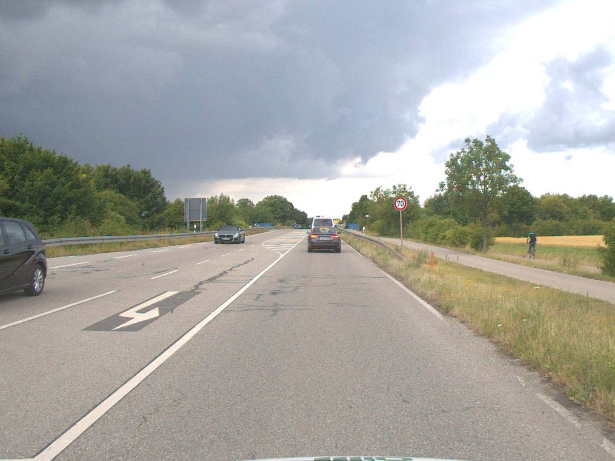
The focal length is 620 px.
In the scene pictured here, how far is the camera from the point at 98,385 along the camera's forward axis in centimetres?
592

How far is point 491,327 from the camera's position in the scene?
27.9 ft

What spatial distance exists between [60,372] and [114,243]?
33.0 metres

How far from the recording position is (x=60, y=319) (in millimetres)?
9785

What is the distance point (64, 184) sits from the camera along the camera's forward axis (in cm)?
4182

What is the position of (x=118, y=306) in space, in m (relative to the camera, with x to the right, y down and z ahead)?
(-3.40, 1.31, 11.34)

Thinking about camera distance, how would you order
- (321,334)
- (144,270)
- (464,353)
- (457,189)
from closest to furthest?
(464,353) < (321,334) < (144,270) < (457,189)

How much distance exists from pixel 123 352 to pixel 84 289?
747cm

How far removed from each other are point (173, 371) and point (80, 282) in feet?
33.7

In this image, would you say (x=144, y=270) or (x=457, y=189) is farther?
(x=457, y=189)

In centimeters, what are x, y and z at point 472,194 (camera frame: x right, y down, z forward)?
(983, -206, 3648)

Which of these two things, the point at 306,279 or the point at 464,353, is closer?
the point at 464,353

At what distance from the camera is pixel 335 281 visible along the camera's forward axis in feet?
54.5

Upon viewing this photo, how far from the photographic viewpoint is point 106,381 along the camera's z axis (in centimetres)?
609

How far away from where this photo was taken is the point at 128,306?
11.4 meters

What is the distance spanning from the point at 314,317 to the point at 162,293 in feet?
15.0

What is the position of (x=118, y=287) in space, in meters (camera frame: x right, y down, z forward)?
(-4.36, 1.27, 14.55)

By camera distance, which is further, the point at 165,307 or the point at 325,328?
the point at 165,307

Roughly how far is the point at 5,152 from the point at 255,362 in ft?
130

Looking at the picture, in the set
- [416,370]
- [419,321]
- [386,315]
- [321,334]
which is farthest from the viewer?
[386,315]

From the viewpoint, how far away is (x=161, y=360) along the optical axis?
701 cm

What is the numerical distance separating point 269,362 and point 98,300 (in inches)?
252

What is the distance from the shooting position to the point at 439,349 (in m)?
7.68
